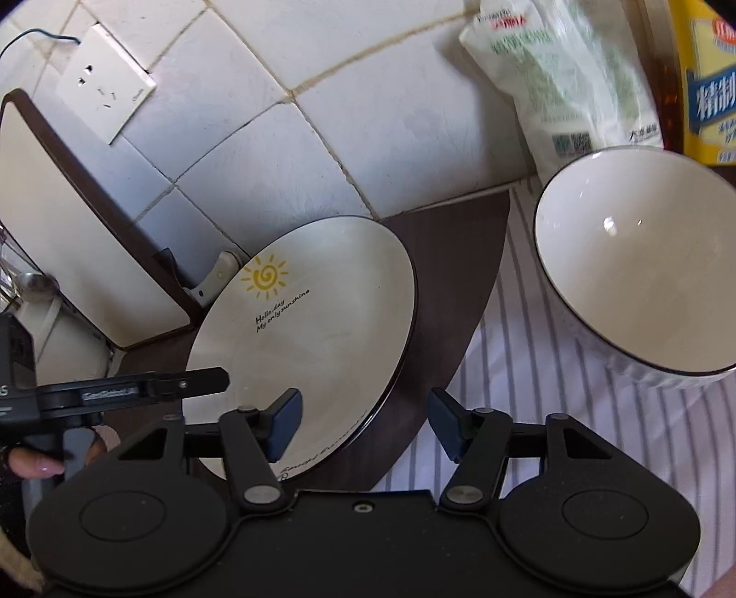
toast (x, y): no toast in view
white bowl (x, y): (644, 267)
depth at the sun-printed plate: 9.5 inches
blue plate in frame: no
